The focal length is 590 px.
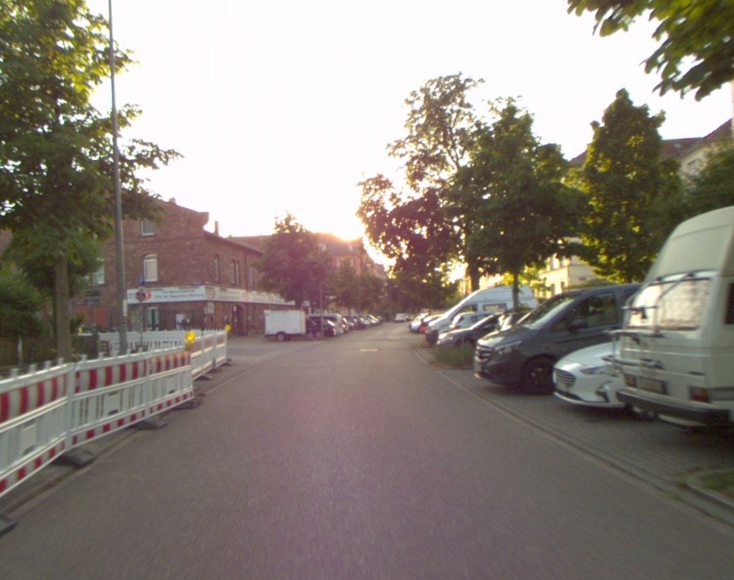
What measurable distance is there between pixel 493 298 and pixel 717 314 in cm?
1928

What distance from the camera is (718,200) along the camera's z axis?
1589cm

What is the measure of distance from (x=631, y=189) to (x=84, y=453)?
992 inches

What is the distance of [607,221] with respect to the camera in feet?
90.1

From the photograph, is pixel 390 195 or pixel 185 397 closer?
pixel 185 397

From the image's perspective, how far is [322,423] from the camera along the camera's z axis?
29.3ft

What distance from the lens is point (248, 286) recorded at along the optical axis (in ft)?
167

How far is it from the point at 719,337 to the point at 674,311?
688 mm

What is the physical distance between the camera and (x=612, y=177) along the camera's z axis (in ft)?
91.8

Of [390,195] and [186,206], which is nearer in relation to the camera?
[390,195]

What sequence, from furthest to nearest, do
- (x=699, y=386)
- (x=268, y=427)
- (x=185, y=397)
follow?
(x=185, y=397) > (x=268, y=427) > (x=699, y=386)

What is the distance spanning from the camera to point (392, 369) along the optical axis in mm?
17144

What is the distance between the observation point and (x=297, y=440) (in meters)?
7.76

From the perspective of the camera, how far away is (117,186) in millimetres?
10814

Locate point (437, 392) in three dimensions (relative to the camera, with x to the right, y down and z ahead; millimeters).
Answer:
(1363, 2125, 12257)

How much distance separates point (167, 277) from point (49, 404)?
37715 mm

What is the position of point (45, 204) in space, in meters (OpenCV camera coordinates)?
(-5.31, -1.39, 9.34)

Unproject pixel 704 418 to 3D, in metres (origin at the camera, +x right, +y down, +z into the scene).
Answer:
(3.08, 1.20, 5.76)

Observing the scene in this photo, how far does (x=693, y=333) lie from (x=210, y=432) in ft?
20.7

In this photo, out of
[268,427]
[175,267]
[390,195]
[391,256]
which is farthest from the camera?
[175,267]

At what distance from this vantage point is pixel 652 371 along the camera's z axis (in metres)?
6.16

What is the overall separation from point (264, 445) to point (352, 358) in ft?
46.5

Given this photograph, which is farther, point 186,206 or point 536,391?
point 186,206
